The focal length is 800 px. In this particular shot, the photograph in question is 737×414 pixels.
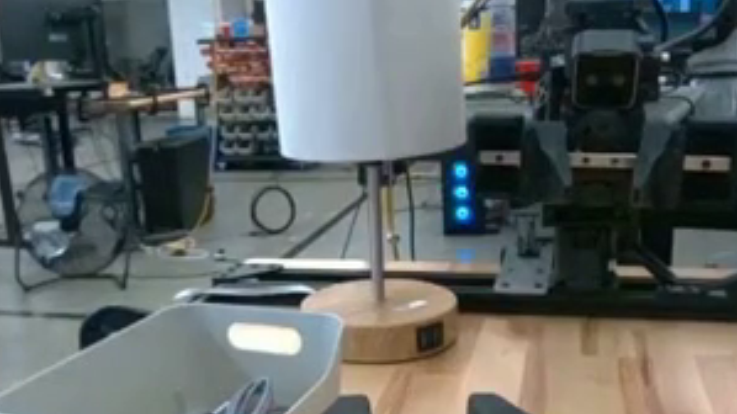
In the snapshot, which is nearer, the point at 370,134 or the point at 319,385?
the point at 319,385

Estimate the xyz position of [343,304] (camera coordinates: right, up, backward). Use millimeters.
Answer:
(-20, -77, -621)

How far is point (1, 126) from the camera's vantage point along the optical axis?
3.475 metres

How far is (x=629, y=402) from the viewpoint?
0.486m

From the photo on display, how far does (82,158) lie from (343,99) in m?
3.558

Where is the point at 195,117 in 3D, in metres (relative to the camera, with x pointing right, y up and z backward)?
(-0.886, 0.453, -4.136)

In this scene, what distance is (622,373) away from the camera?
52.5 cm

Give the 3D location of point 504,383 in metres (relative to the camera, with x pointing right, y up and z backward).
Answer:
(0.090, -0.117, -0.525)

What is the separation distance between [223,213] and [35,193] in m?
0.876

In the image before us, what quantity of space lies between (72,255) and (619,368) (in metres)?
3.338

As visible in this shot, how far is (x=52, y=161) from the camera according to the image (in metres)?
3.642

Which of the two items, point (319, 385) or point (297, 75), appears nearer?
point (319, 385)

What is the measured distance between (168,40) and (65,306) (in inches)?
76.59

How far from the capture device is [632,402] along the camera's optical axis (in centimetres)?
48.6

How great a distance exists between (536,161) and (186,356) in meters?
0.275

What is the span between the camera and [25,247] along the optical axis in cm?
358.1

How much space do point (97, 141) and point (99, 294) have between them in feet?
3.276

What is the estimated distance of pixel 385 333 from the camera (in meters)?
0.577

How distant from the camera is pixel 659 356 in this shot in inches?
21.55

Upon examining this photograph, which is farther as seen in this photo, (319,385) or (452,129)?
(452,129)

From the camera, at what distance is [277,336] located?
0.525 meters
